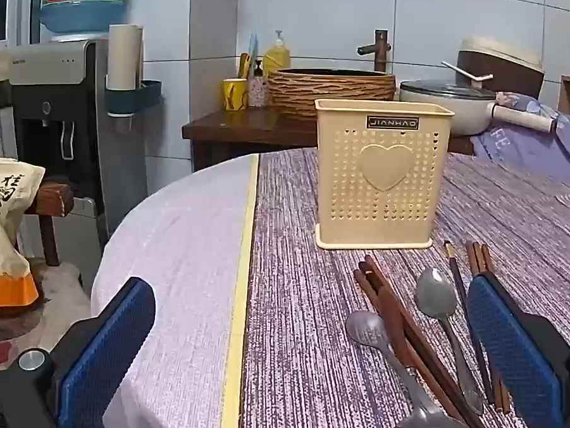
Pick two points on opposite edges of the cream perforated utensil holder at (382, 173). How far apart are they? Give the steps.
Physical size: about 13.2 cm
Edges: (319, 174), (442, 174)
Size in pixels = 442 - 319 = 123 px
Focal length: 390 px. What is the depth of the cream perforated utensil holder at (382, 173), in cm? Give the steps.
Distance from the camera = focal length * physical size / size in pixels = 390 * 13.2 / 123 = 41.9 cm
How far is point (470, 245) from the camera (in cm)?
41.3
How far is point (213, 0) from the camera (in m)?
1.169
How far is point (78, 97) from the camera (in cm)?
83.6
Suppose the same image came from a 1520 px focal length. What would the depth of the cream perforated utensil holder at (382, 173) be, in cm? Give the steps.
Distance from the camera = focal length * physical size / size in pixels = 1520 * 13.2 / 123 = 163.1 cm
